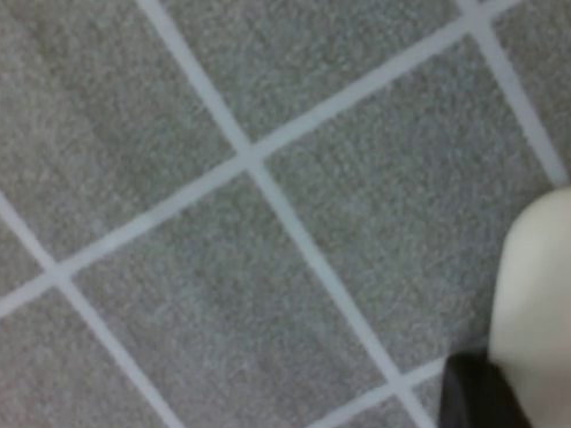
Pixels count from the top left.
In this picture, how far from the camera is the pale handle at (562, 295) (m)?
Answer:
~0.094 metres
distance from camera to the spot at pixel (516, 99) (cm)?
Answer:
~10.7 centimetres
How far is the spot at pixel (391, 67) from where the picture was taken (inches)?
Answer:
~4.2 inches
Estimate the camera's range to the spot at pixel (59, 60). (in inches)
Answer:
~4.2 inches
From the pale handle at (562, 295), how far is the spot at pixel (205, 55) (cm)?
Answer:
~6.2 centimetres
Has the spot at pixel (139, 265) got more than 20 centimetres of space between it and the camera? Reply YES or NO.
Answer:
NO
